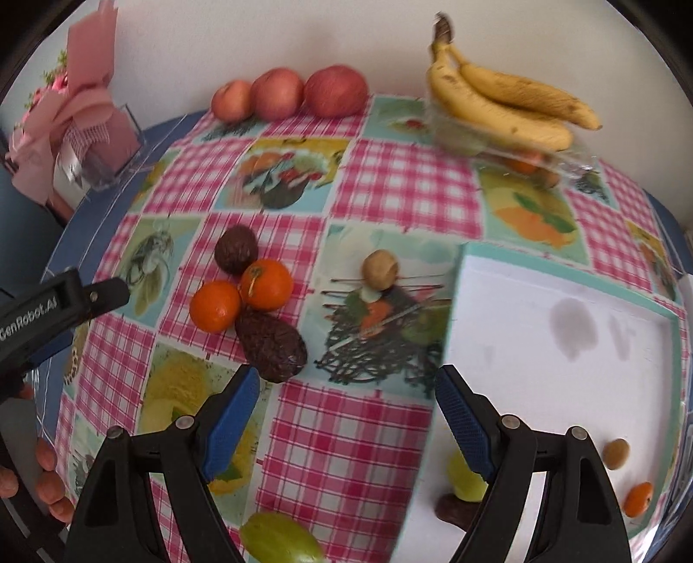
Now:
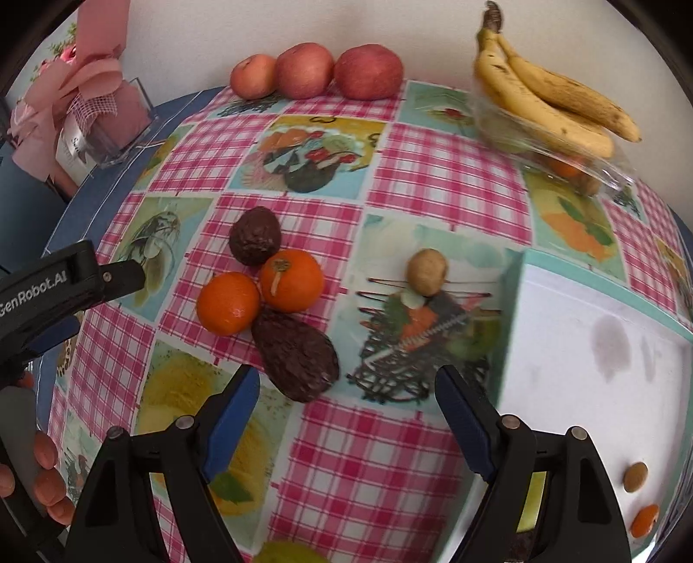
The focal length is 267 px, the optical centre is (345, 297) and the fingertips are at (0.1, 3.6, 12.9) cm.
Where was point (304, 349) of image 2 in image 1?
[275, 337]
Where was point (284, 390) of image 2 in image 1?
[261, 372]
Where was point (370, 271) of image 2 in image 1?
[333, 273]
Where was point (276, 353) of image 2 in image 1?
[254, 342]
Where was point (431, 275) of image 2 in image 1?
[381, 271]
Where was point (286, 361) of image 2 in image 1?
[261, 348]
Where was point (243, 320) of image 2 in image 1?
[228, 319]
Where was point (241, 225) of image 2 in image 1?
[224, 241]
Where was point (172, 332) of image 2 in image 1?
[170, 335]
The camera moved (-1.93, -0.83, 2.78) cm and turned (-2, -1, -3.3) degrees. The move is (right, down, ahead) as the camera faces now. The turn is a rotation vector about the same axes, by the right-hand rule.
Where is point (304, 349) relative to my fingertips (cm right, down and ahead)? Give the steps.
In image 1: (275, 337)
Lens distortion: small
Corrected for the turn = (275, 337) rotated by (2, 1, 3.3) degrees = (278, 323)
Shift in x = 278 − 304 = -26 px
Pixels from centre = 278 − 345 = -67 px
Depth = (focal length × move right − pixels from centre × move ahead) / shift = (267 × (-1.93) − (-67) × 2.78) / (-26) = (-515.31 − (-186.26)) / (-26) = -329.05 / (-26) = 12.7 cm
Right of the camera = (x − centre x) × depth / focal length = (304 − 345) × 12.7 / 267 = -2.0 cm
Down from the camera = (y − centre y) × depth / focal length = (349 − 297) × 12.7 / 267 = 2.5 cm
Offset = (right, down, depth) − fingertips = (-2.0, 2.5, 12.7) − (0.1, 3.6, 12.9) = (-2.1, -1.1, -0.2) cm
If I closed now, would that point be between the fingertips? maybe
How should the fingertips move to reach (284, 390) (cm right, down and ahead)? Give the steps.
In image 1: (261, 372)
Lens distortion: small
Corrected for the turn = (261, 372) rotated by (2, 1, 3.3) degrees = (263, 357)
Shift in y = 357 − 390 = -33 px
Pixels from centre = 357 − 297 = 60 px
Depth = (focal length × move down − pixels from centre × move ahead) / shift = (267 × (-0.83) − 60 × 2.78) / (-33) = (-221.61 − 166.8) / (-33) = -388.41 / (-33) = 11.8 cm
Right of the camera ≈ -2.9 cm
Down from the camera ≈ 4.4 cm
Offset = (right, down, depth) − fingertips = (-2.9, 4.4, 11.8) − (0.1, 3.6, 12.9) = (-3.0, 0.8, -1.1) cm
If I closed now, would that point be between the fingertips? maybe
